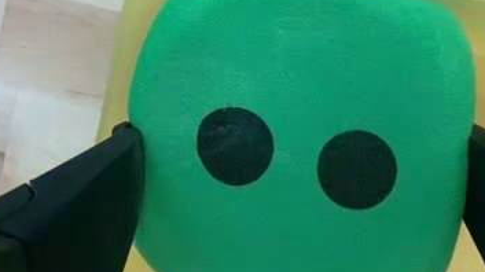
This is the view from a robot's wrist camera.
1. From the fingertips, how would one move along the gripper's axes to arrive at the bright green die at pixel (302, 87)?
Left by 0.003 m / up by 0.019 m / back by 0.006 m.
